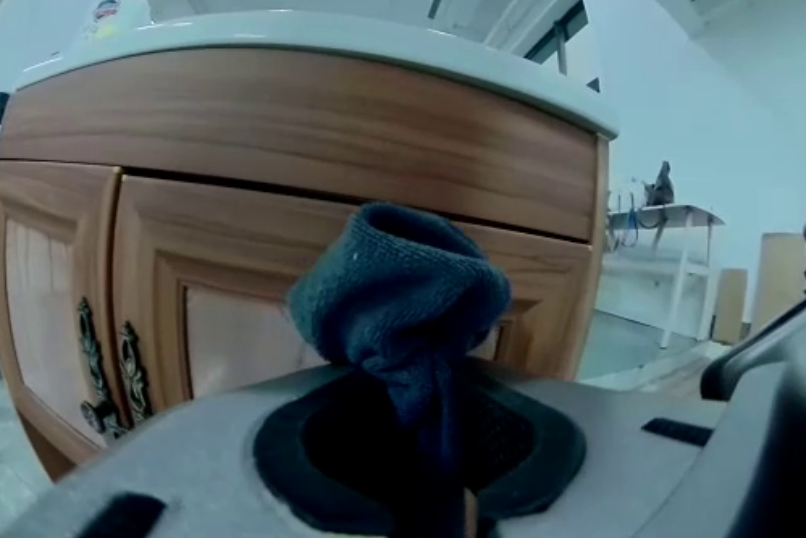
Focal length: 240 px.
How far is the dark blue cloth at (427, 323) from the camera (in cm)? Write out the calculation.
Actual span ≈ 5.4 cm
Edges: (375, 375), (489, 263)
Span in the image = √((489 − 375)² + (375 − 263)²) = 160 px
Depth = focal length × actual span ÷ span in the image = 240 × 5.4 ÷ 160 = 8.1 cm
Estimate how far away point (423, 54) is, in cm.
10.5
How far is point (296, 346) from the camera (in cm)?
10.8
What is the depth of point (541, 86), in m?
0.12
